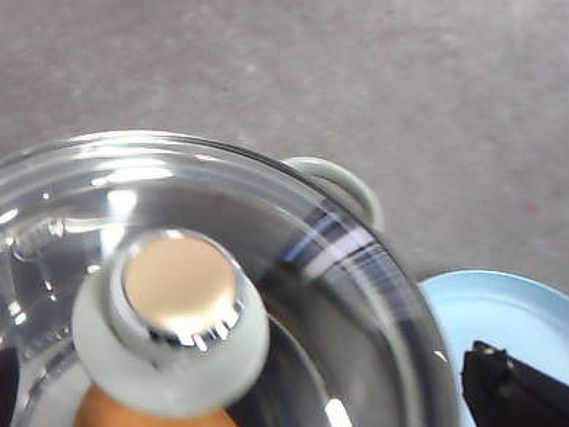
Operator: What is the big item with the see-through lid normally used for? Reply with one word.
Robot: Cooking
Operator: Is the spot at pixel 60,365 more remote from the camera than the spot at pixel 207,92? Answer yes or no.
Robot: no
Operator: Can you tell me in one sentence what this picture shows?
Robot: A close view from above of a pot with a clear lid and a pale green knob, with part of a light blue plate beside it on a grey surface.
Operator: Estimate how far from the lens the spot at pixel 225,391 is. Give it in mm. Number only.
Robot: 230
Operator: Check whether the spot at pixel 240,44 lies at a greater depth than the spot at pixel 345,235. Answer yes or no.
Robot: yes
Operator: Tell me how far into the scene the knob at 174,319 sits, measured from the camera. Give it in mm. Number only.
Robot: 216
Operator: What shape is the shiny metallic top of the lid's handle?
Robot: Round, like a disc
